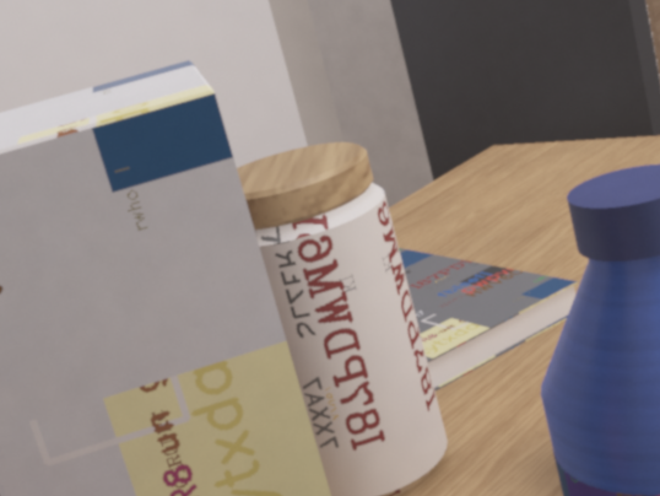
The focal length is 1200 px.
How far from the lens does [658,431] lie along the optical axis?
0.867 ft

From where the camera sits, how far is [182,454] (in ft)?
0.95

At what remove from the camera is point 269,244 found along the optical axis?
0.46 meters

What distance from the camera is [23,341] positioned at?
0.28 metres

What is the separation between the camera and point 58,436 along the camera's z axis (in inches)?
11.15

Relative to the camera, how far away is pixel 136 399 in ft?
0.93

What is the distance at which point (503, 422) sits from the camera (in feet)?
1.74

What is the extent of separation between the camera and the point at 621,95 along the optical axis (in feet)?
5.54

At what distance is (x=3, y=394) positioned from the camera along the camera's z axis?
0.28 meters
